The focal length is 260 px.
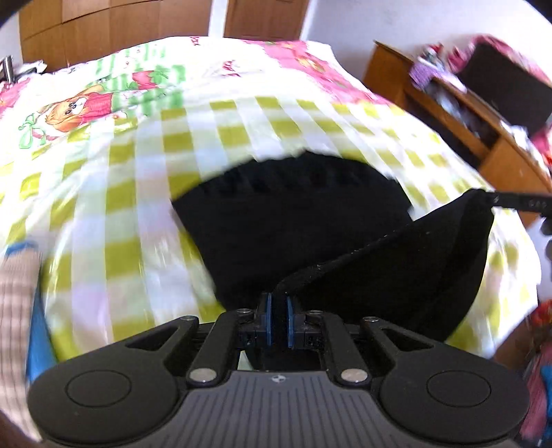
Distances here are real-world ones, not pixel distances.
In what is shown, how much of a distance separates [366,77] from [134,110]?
1.447 m

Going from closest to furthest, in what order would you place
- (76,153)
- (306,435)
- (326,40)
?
(306,435)
(76,153)
(326,40)

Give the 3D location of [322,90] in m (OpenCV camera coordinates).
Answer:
(0.122, -0.414, 0.621)

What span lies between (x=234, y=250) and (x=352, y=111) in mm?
548

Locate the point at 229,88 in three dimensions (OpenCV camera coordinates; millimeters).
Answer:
(-113, -355, 520)

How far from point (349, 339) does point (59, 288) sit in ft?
1.118

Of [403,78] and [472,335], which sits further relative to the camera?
[403,78]

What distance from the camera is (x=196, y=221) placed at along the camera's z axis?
1.081ft

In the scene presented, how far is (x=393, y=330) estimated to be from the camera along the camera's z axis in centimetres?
8.5

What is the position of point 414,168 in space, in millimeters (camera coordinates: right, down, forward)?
(329, -174, 543)

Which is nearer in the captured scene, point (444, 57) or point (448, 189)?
point (448, 189)

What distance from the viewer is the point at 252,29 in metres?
2.012

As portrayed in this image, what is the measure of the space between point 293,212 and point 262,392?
31.9 cm

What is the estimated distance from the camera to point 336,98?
2.042ft

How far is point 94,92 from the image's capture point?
1.454ft

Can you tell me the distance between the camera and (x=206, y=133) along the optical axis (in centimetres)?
45.0

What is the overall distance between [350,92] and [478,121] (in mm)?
749

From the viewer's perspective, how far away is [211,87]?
19.98 inches

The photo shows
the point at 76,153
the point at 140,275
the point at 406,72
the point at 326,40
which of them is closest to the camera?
the point at 140,275

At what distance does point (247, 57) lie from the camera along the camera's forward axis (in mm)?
716

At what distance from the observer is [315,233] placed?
35.0 centimetres

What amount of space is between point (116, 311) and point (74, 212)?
0.180 m
